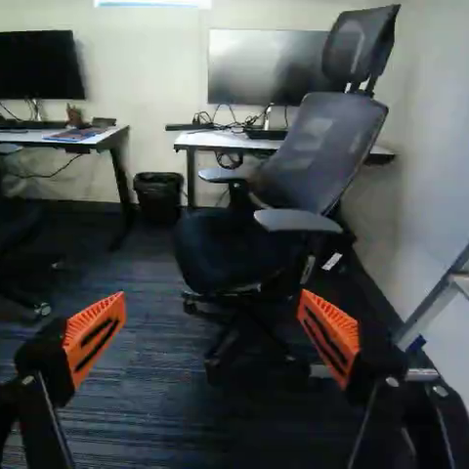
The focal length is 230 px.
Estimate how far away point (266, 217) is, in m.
0.58
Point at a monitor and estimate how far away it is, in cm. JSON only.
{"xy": [272, 66], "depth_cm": 138.6}
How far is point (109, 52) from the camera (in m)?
1.50
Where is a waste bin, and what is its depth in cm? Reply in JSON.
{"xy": [159, 196], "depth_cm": 180.5}
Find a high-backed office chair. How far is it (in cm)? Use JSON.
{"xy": [321, 147], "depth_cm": 77.5}
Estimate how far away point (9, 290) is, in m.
1.25
